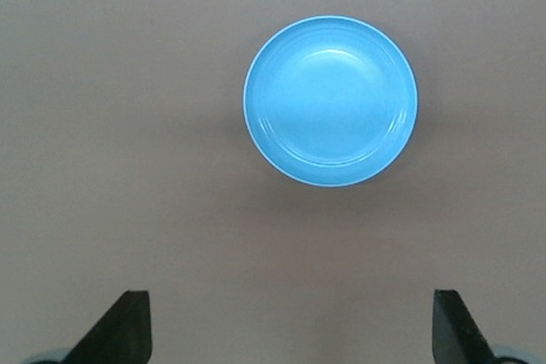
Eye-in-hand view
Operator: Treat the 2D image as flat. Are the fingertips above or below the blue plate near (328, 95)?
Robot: Below
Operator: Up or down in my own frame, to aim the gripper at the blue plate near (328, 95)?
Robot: Up
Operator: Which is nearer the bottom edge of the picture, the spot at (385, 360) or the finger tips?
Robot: The spot at (385, 360)
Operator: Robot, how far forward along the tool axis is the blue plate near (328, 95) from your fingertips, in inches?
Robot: 16.0 in
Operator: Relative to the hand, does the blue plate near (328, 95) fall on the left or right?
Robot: Right
